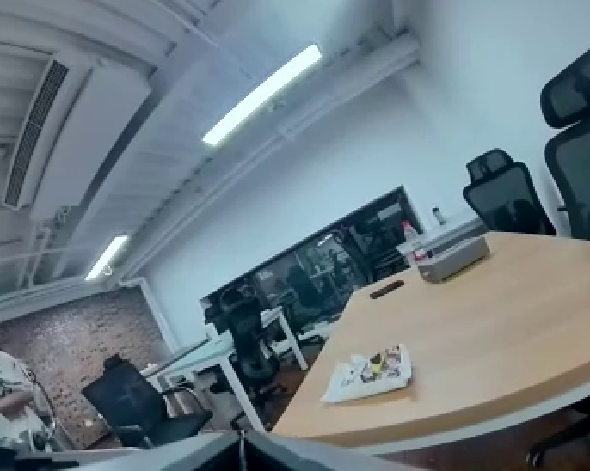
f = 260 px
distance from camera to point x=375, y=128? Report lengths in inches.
124 in
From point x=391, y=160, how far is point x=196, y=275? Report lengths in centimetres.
335 cm
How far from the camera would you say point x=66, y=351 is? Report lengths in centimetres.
268 cm
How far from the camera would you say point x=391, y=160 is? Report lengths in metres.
3.12 m
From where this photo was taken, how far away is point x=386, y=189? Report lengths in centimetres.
317 cm
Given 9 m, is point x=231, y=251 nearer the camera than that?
yes
